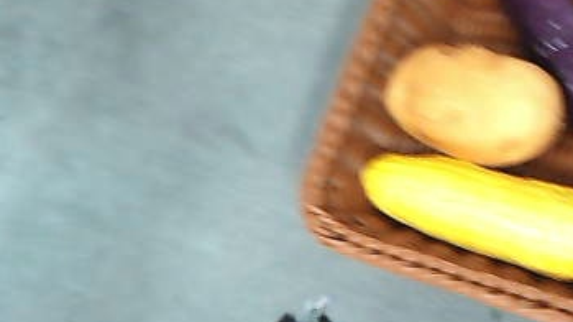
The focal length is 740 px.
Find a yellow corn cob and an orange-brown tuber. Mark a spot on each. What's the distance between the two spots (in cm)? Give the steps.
Yellow corn cob: at (493, 217), depth ~ 36.4 cm
Orange-brown tuber: at (473, 104), depth ~ 36.6 cm
Gap in the image plane ~ 5.7 cm
Depth gap = 36.6 - 36.4 = 0.2 cm
Distance = sqrt(gap in the image plane**2 + depth gap**2) = sqrt(5.7**2 + 0.2**2) = 5.7 cm
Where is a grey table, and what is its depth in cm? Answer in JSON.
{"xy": [23, 40], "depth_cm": 56.6}
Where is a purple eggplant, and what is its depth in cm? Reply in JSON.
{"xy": [560, 33], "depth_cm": 38.1}
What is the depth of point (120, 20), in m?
0.543
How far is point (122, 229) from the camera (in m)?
0.492
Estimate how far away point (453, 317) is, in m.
0.411
